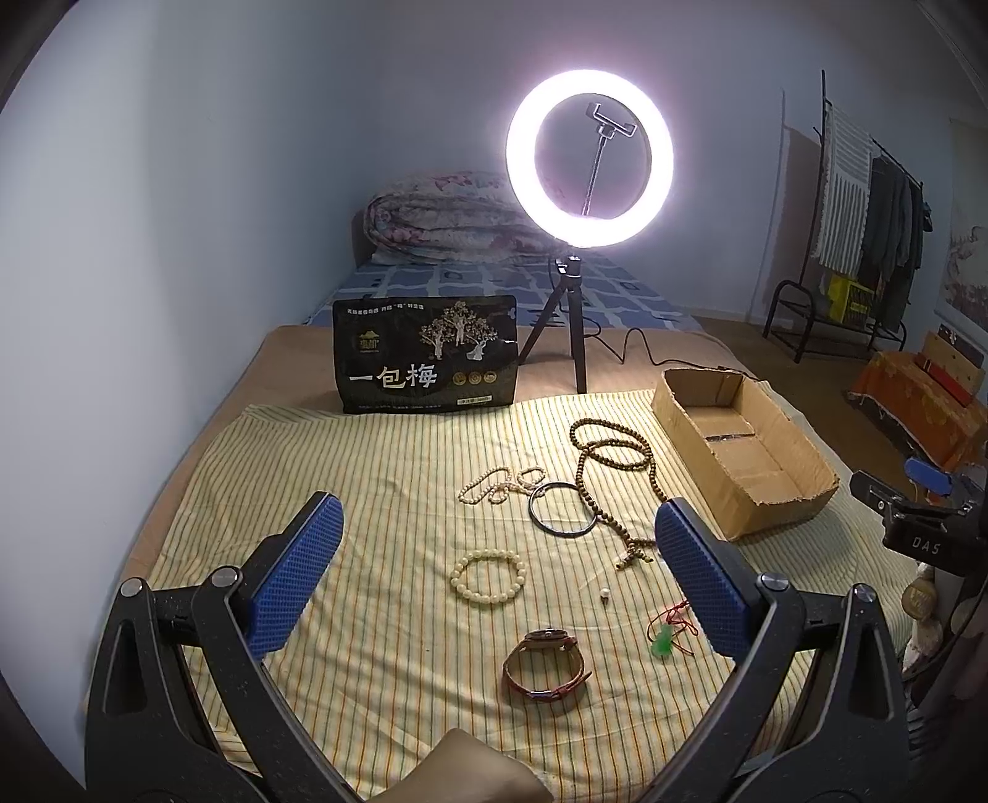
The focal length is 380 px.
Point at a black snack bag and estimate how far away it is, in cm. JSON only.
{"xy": [425, 356], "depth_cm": 47.4}
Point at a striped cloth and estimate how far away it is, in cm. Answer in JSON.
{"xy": [383, 470], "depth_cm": 39.7}
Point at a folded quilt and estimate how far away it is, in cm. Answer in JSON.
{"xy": [445, 217], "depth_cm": 117.2}
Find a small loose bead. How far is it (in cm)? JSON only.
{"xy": [604, 593], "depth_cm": 27.9}
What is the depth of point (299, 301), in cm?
77.9
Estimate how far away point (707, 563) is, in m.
0.073
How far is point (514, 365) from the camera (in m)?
0.493
